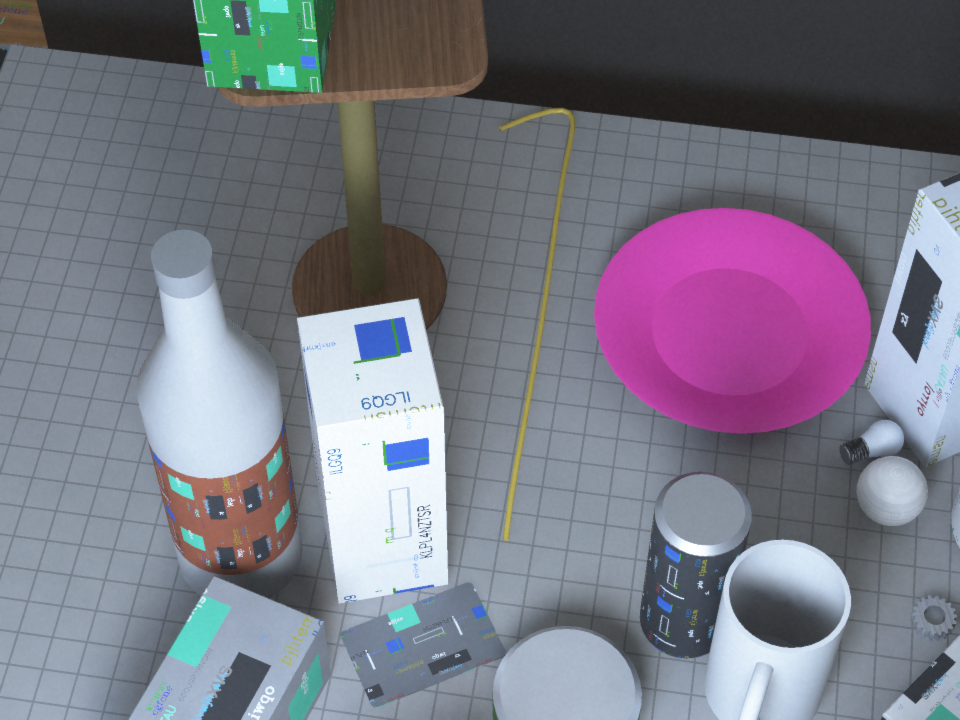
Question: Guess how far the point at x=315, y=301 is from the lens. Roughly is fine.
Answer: 1.4 m, roughly.

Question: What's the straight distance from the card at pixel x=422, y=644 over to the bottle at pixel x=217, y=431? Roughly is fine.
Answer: About 0.2 m apart.

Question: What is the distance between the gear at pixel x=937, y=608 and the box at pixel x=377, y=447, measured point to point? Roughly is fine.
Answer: 0.4 m or so.

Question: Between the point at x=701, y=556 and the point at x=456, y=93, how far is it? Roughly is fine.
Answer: approx 0.3 m

